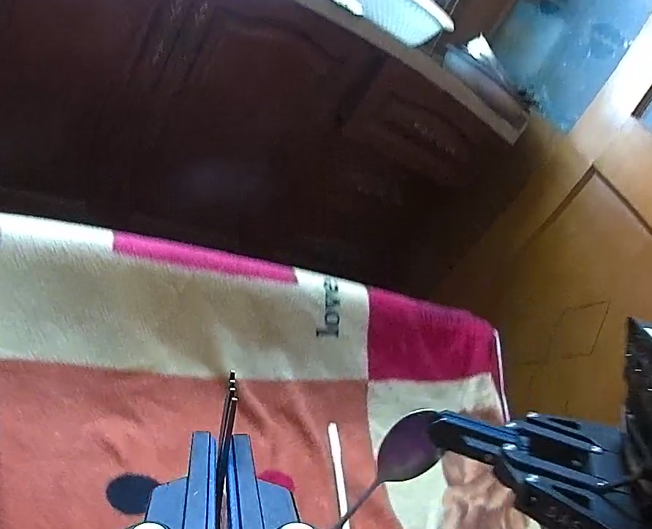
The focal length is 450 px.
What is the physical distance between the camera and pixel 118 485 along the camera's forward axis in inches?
8.89

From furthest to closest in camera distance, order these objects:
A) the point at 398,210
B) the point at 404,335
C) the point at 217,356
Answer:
the point at 398,210, the point at 404,335, the point at 217,356

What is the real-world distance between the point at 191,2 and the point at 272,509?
897 millimetres

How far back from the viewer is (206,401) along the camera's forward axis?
30.8cm

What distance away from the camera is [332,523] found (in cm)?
29.5

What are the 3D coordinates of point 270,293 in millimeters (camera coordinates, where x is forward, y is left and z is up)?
(372, 46, -24)

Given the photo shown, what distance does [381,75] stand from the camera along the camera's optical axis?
96.9 cm

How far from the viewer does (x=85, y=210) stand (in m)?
0.978

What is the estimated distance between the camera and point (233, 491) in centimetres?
9.4

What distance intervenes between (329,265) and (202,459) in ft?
4.190

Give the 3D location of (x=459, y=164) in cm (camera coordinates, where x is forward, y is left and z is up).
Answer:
(121.1, -38.1, 28.6)

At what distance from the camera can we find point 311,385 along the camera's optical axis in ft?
1.231

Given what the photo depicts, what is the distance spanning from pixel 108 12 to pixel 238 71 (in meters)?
0.296

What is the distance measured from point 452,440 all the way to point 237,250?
41.33 inches

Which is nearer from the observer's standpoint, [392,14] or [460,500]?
[460,500]

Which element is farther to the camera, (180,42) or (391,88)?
(391,88)

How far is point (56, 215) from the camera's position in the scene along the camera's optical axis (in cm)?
95.4

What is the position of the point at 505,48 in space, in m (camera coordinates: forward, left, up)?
(1.379, -0.668, 0.769)

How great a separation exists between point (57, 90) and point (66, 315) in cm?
73.1

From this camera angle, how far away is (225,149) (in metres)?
1.005

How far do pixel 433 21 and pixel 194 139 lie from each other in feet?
2.173

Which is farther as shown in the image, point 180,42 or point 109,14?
point 180,42

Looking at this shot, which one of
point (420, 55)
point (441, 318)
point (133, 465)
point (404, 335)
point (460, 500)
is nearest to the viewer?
point (133, 465)
